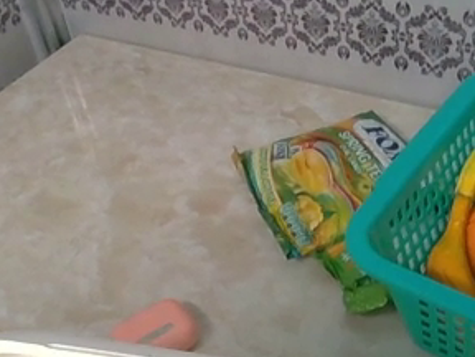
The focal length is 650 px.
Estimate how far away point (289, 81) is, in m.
0.700
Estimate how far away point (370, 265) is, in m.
0.357
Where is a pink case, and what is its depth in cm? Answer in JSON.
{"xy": [159, 323], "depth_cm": 45.6}
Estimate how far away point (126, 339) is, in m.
0.451
